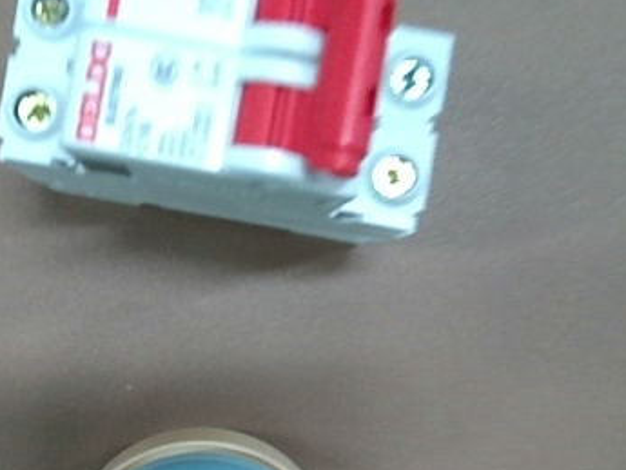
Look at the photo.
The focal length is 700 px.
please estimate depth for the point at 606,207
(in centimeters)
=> 17.5
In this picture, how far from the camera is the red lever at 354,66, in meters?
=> 0.098
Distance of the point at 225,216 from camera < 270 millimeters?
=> Yes.
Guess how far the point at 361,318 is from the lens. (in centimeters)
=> 16.4
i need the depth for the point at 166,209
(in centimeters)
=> 16.0
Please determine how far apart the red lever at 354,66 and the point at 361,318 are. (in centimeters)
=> 7.8
